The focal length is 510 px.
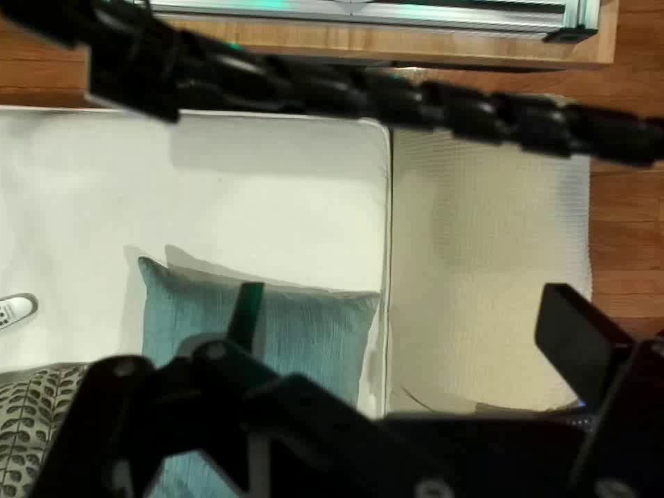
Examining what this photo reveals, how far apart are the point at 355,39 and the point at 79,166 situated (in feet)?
1.575

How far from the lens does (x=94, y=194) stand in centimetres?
77.1

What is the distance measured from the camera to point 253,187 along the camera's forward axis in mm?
791

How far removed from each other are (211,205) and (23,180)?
0.290 metres

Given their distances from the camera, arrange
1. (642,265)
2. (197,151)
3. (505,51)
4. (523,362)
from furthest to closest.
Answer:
(642,265), (197,151), (523,362), (505,51)

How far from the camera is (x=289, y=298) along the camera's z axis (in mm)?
759

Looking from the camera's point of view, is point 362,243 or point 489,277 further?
point 362,243

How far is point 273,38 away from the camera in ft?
1.779

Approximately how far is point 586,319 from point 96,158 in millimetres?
779

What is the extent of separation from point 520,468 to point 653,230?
139.9cm

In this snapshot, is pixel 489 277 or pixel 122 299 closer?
pixel 489 277

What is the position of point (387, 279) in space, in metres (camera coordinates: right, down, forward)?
(0.090, 0.050, 0.832)

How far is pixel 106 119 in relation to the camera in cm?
76.4

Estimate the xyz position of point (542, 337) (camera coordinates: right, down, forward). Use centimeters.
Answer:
(6.5, 2.8, 16.2)

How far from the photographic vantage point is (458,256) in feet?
2.269

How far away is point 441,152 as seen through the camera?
2.372ft

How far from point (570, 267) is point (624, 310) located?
735 mm

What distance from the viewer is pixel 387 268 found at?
2.722 ft

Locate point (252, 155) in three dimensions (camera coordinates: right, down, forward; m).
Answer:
(-0.125, -0.145, 0.786)

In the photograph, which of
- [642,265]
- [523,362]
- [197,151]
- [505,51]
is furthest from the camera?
[642,265]

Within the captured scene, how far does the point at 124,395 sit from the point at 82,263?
0.769 metres

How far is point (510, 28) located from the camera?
535 millimetres
